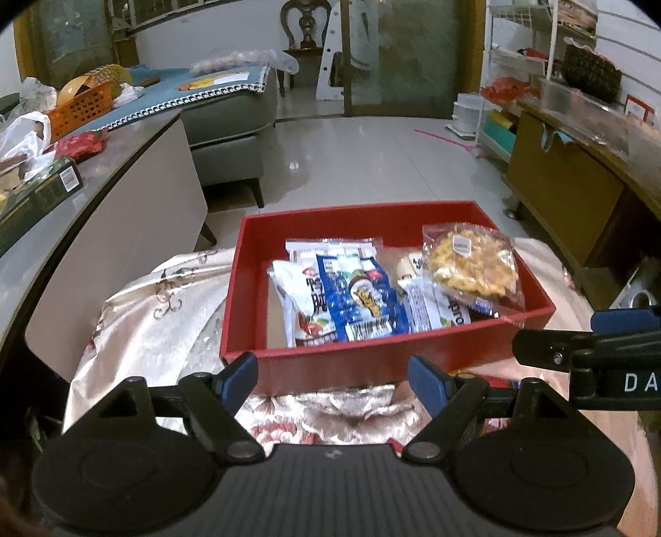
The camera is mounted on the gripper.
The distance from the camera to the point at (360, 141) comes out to 132 cm.
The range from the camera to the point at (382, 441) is 23 cm.
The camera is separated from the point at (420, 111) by 160 cm.
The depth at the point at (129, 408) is 7 cm.
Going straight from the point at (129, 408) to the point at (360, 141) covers 145 cm.
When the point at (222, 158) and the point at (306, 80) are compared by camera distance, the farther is the point at (306, 80).
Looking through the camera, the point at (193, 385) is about 9 cm away.
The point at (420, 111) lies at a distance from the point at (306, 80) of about 129 cm.
